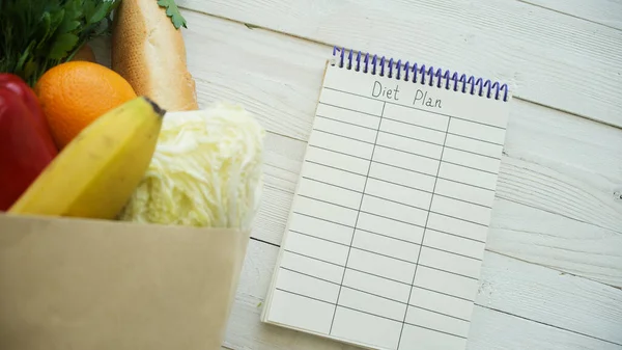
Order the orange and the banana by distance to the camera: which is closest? The banana
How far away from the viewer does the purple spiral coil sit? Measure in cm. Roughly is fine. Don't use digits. Eighty-one centimetres
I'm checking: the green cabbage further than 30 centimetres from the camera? Yes
